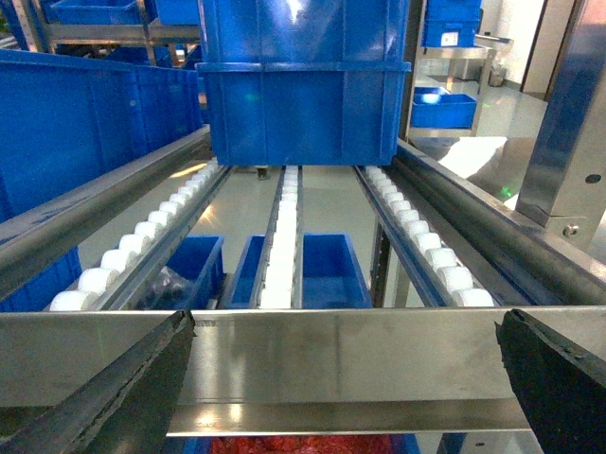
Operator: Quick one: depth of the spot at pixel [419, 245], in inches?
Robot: 14.9
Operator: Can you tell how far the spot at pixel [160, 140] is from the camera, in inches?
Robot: 31.0
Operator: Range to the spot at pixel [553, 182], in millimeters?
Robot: 325
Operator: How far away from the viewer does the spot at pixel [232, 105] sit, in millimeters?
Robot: 641
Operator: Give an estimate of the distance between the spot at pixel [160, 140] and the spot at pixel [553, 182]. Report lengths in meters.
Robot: 0.712
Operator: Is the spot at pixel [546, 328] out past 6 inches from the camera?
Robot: no
